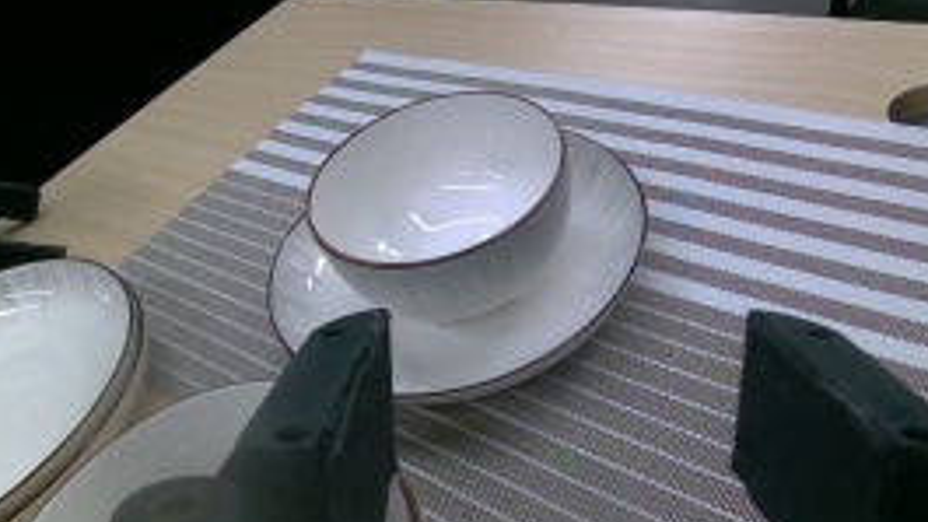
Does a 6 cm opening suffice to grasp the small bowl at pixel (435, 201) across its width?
no
